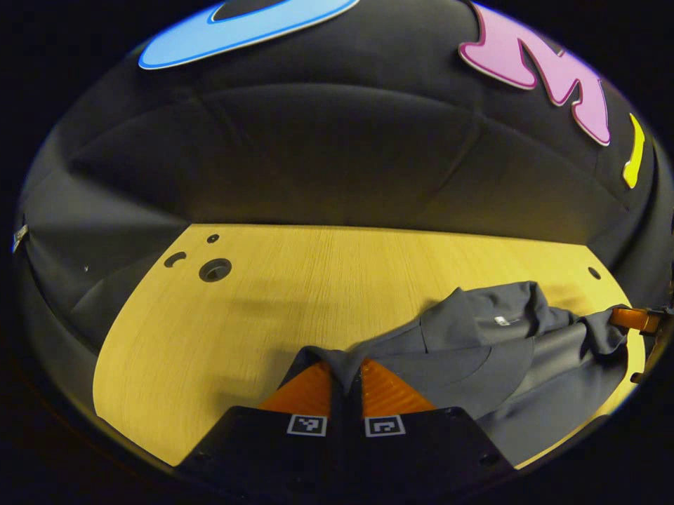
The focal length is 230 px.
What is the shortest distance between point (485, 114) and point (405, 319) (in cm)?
30.1

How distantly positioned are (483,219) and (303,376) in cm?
39.1

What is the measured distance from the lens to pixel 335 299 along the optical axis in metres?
0.278

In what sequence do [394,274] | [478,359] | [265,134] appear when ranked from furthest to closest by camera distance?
[394,274]
[265,134]
[478,359]

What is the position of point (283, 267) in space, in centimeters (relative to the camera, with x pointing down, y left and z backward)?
(2.5, 8.0, -32.6)

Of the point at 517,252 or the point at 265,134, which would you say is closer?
the point at 265,134

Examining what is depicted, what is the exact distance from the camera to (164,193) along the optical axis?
1.011 ft

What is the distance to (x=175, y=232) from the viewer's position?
0.395 m

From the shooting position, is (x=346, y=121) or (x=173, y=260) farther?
(x=173, y=260)

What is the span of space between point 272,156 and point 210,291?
22.8 cm

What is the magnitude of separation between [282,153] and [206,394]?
0.331 meters

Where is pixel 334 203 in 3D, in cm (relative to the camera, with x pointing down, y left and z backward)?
(-8.6, 0.4, -33.6)

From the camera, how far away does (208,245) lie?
1.218 ft

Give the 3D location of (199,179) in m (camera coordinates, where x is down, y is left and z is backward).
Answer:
(-0.130, 0.215, -0.285)

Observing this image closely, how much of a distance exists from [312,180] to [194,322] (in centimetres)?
27.1

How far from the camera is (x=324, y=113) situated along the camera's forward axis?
0.200 metres

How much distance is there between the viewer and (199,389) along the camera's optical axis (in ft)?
0.537

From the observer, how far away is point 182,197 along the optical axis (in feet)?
1.055

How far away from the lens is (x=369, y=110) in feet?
0.632

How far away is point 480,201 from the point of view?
0.300 meters

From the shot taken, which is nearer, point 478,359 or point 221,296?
point 478,359

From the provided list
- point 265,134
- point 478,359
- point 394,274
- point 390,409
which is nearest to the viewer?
point 390,409

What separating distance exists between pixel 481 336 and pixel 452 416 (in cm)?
18.6
